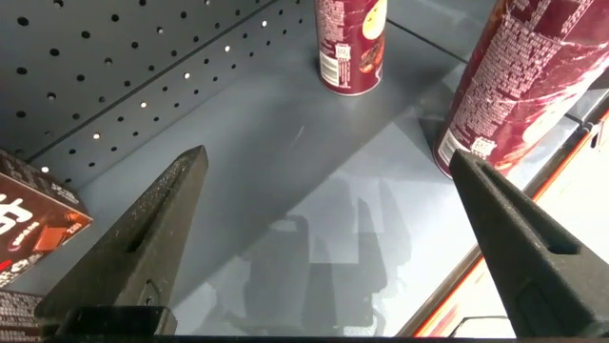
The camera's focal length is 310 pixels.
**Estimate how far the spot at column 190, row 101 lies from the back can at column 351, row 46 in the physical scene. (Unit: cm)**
The distance separating the back can at column 351, row 46 and the spot at column 190, row 101 is roughly 17.3 cm.

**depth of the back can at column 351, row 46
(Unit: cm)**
The camera sees the back can at column 351, row 46 at a depth of 26.8 cm.

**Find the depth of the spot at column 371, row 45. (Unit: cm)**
The z-distance from the camera to the spot at column 371, row 45 is 27.2 cm.

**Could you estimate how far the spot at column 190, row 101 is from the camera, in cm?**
The scene depth at the spot at column 190, row 101 is 32.6 cm.

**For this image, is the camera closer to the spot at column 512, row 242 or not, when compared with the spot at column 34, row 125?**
Yes

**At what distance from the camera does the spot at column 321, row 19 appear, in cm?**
The depth of the spot at column 321, row 19 is 25.8 cm.

